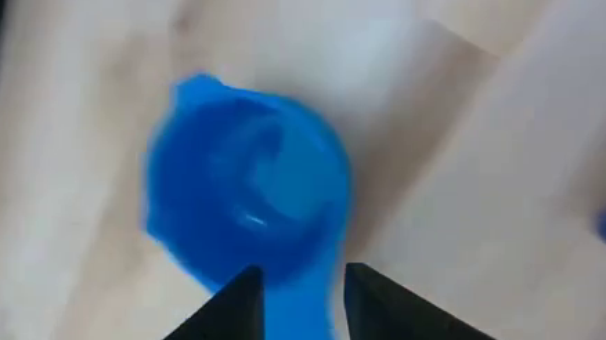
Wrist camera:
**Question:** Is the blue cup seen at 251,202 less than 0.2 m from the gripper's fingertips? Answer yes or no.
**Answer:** yes

